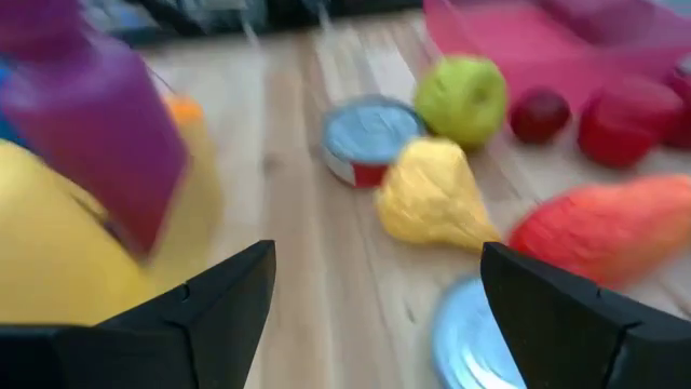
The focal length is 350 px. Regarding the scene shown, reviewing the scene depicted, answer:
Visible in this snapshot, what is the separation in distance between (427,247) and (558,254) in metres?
0.08

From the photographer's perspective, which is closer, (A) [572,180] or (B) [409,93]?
(A) [572,180]

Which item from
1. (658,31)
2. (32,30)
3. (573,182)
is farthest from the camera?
(658,31)

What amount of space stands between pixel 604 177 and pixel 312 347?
10.32 inches

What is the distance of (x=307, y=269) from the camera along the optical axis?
0.25m

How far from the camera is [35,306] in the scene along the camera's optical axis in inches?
5.23

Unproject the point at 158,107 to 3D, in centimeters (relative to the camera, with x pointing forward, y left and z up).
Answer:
(20.7, 11.2, 5.2)

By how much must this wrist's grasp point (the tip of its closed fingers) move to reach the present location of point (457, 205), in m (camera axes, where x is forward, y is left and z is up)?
(0.107, -0.058, 0.012)

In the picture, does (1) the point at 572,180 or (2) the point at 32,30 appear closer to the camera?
(2) the point at 32,30

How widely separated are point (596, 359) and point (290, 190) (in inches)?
10.04

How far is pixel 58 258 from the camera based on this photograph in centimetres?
14.1

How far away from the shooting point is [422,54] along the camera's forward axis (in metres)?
0.44

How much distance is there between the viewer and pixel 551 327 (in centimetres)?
7.5

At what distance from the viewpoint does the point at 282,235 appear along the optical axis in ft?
0.88

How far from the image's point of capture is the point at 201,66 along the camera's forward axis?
46.6 cm

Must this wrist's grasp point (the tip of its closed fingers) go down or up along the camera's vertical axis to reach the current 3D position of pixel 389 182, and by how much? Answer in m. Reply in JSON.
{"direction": "up", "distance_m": 0.027}

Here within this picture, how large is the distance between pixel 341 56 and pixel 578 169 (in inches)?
11.89

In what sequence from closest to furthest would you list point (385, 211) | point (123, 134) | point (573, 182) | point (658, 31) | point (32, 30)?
point (32, 30), point (123, 134), point (385, 211), point (573, 182), point (658, 31)

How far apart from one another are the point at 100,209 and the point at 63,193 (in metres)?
0.05

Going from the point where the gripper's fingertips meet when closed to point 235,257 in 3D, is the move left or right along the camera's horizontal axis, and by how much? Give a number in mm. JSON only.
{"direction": "left", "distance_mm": 39}

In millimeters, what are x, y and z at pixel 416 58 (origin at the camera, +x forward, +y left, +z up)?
(433, -87, 169)

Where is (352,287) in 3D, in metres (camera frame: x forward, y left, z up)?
(0.234, -0.004, -0.062)

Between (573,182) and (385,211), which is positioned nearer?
(385,211)

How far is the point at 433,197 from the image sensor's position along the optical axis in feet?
0.70

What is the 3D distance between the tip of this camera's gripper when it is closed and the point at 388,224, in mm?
125

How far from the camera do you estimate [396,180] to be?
0.22 metres

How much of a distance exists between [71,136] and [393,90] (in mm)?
302
